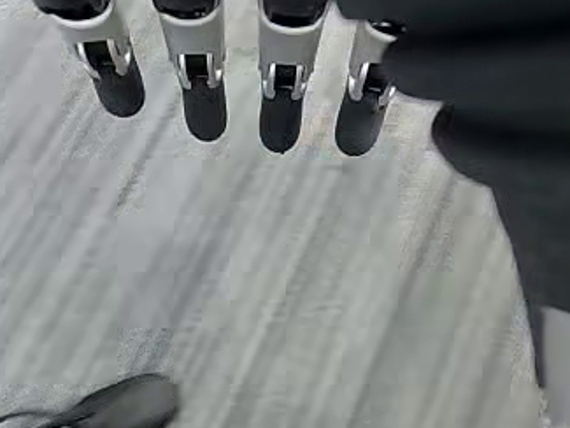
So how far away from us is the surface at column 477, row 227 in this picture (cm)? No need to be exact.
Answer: 65 cm
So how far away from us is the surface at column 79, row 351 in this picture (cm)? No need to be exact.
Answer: 55 cm
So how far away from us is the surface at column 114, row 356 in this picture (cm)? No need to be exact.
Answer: 55 cm
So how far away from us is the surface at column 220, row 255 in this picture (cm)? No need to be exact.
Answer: 60 cm
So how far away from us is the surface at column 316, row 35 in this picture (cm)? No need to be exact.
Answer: 16 cm
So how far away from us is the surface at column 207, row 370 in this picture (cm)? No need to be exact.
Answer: 56 cm
